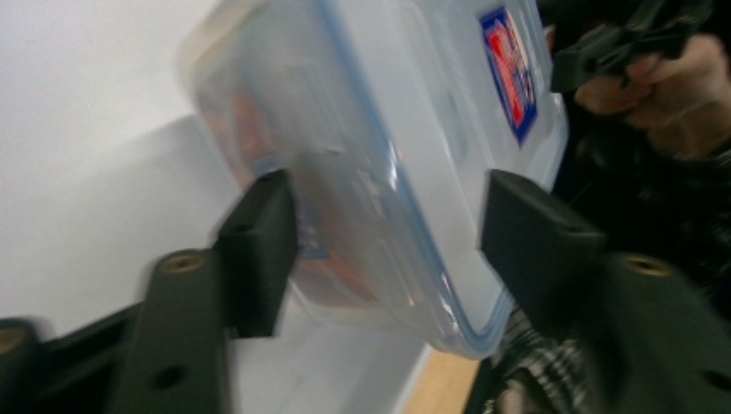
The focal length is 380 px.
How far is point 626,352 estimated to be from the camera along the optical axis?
57 millimetres

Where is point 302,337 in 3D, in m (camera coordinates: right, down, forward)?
(-0.023, 0.048, 0.138)

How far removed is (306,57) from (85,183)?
83mm

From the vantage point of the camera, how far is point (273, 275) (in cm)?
7.9

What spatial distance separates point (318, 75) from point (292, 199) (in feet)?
0.110

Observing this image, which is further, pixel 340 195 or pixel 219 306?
pixel 340 195

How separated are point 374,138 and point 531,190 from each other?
42mm

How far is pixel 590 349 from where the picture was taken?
70 millimetres

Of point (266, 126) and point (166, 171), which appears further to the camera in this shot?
point (166, 171)

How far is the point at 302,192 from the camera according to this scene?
0.103m

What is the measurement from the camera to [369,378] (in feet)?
0.492

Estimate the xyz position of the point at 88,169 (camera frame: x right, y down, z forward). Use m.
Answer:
(-0.086, -0.012, 0.116)

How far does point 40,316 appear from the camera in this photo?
9.7cm

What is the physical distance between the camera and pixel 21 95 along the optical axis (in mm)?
112

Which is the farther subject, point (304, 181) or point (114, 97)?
point (114, 97)

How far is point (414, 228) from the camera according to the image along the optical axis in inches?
3.86

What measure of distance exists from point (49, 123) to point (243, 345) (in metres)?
0.092
